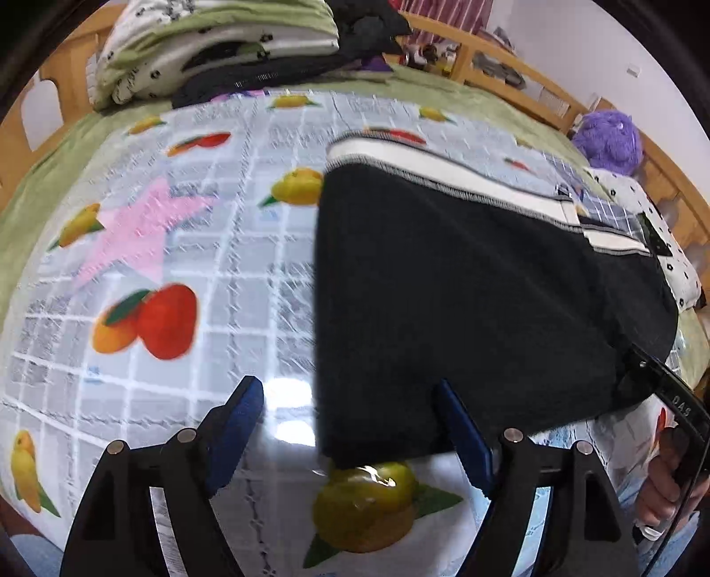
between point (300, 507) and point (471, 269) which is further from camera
point (471, 269)

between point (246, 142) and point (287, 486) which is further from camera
point (246, 142)

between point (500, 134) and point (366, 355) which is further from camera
point (500, 134)

